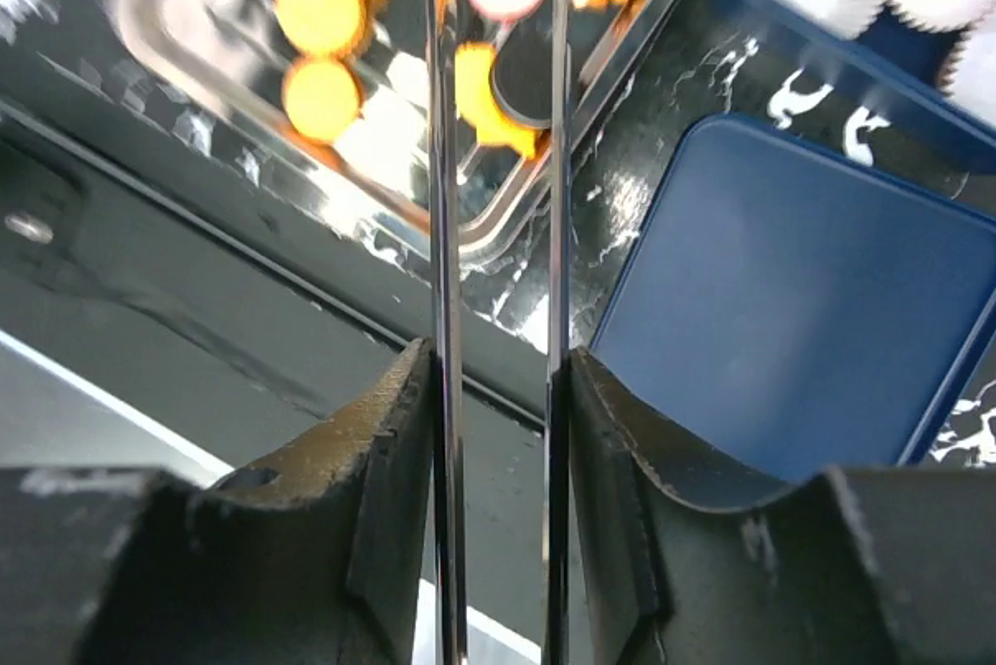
Prompt: I want a half-size crop that excludes the blue lid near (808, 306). Which half do I discard, left or right? Return JSON.
Response: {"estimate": "right"}

Prompt: Relative to the gripper, which way, right or left in the camera view, is the blue lid's sideways misalignment? Return JSON.
Response: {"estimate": "right"}

